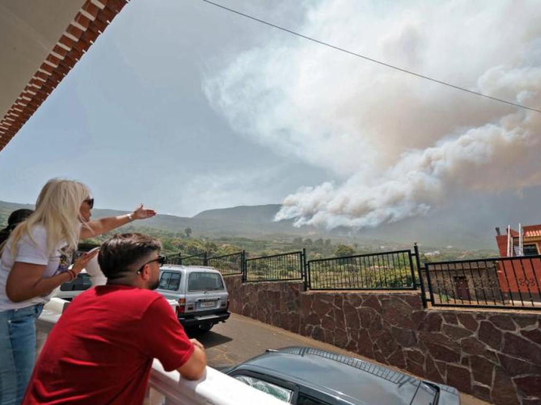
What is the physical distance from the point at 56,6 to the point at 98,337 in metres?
2.93

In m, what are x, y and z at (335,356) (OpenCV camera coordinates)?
(0.77, 1.85, 3.25)

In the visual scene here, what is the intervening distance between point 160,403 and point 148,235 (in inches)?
34.0

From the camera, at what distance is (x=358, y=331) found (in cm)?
656

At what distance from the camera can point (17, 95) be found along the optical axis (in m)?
3.50

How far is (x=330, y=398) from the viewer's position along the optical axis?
222cm

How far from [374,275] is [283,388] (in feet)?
18.9

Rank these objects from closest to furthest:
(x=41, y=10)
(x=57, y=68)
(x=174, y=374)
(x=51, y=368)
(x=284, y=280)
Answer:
(x=51, y=368)
(x=174, y=374)
(x=41, y=10)
(x=57, y=68)
(x=284, y=280)

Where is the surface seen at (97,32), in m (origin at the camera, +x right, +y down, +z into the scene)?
(-1.88, -1.84, 2.90)

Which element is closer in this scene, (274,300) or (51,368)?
(51,368)

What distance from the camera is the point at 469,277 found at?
666 inches

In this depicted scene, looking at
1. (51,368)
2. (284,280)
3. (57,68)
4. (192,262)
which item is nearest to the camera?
(51,368)

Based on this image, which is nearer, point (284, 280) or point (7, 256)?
point (7, 256)

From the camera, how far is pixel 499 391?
452 centimetres

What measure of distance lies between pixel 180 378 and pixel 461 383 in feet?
19.4

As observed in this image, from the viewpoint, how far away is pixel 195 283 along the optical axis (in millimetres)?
6873

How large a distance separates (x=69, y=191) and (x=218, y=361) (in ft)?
16.3

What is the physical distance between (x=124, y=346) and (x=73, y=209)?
0.96 meters

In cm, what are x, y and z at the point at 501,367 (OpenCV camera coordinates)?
(385, 276, 457)

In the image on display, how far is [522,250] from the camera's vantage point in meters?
20.4

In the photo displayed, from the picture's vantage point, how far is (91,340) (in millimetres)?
1003

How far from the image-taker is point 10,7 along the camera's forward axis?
234cm

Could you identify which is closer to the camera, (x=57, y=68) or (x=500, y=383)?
(x=57, y=68)
